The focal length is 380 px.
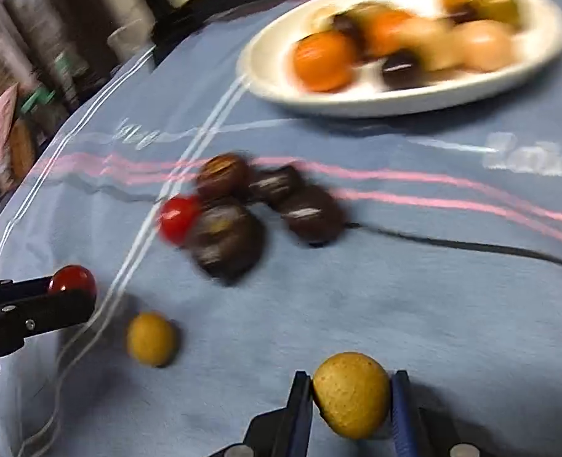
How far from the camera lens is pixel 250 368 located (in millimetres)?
165

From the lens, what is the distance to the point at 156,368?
7.43 inches

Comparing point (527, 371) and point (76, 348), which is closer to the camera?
point (527, 371)

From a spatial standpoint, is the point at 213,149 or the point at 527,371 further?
the point at 213,149

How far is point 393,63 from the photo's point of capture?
0.215 meters

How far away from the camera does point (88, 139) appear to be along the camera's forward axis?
0.438 meters

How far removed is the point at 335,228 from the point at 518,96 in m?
0.147

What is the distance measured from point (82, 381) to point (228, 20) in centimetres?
50.7

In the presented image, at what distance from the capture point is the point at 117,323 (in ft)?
0.737

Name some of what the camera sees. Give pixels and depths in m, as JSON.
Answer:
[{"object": "small yellow fruit", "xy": [351, 394], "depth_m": 0.103}]

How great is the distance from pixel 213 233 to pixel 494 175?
150 mm

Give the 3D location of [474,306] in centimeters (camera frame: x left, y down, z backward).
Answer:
(-7.7, 3.0, -13.4)

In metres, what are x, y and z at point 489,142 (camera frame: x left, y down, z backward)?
(-0.113, -0.052, -0.184)

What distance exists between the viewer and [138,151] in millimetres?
351

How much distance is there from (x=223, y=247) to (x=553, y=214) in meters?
0.163

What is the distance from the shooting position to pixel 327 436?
128mm

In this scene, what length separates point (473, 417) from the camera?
10.9cm

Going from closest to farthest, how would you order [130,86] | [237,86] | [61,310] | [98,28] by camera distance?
[61,310], [237,86], [130,86], [98,28]
